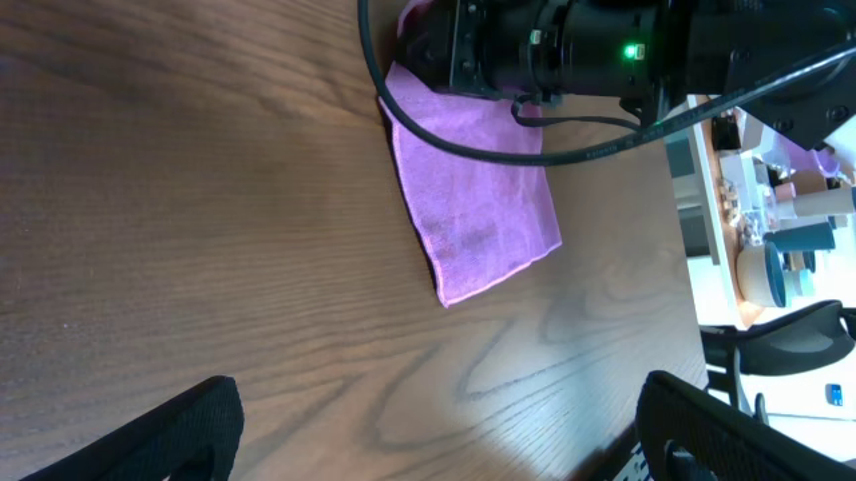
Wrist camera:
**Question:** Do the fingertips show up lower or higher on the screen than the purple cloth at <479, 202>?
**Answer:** lower

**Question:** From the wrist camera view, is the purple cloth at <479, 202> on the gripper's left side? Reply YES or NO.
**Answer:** NO

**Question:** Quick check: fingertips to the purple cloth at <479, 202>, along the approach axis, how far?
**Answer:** about 32.8 cm

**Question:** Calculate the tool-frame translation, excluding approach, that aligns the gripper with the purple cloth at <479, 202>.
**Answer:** right by 4.7 cm and down by 8.0 cm

